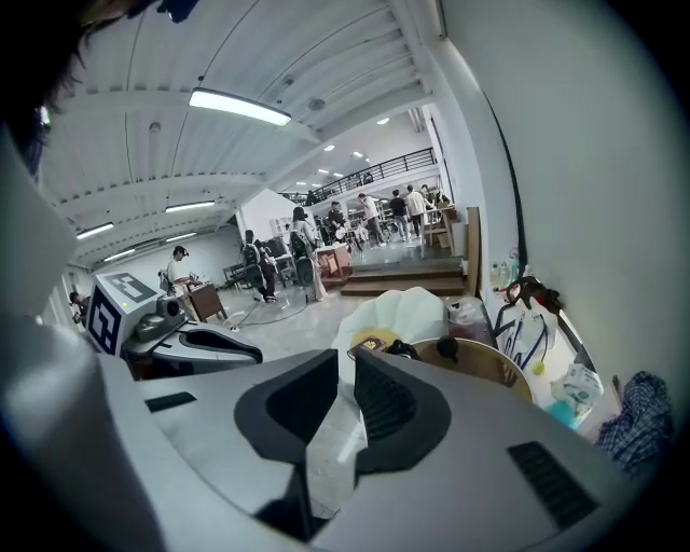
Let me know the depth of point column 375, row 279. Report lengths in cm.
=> 268.3
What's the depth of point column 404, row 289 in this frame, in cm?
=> 213.8
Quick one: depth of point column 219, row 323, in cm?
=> 260.5
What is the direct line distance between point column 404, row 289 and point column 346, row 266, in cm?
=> 129.8
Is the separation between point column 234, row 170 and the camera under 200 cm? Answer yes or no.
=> No
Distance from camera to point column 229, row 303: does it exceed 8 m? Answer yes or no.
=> No
